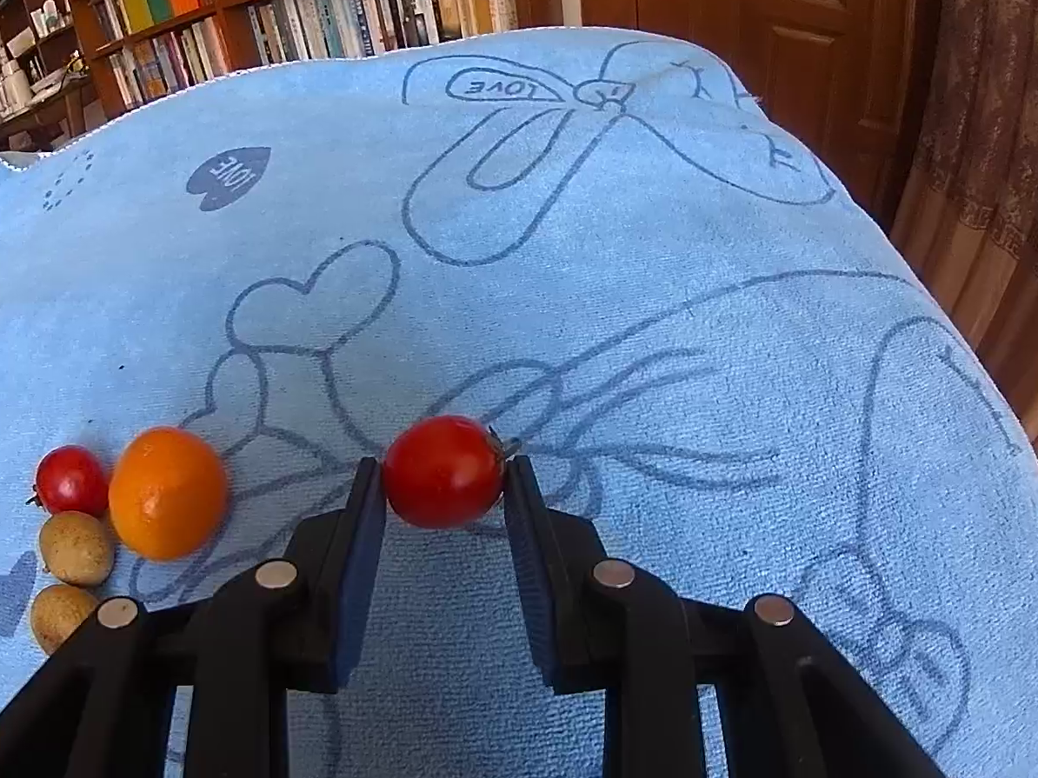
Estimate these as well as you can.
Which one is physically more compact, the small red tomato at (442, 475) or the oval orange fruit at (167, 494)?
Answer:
The small red tomato.
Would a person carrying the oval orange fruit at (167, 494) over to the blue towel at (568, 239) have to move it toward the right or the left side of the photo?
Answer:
Right.
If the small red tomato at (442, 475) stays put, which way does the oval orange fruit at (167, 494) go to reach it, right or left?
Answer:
Right.
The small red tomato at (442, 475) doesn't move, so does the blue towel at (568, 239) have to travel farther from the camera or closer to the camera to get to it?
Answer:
Closer.
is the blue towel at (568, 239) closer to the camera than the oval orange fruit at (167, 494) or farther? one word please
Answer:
Farther.
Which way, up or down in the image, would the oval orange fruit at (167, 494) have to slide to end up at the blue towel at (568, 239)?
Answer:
Up.
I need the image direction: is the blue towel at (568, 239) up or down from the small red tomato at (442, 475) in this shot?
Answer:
Up.
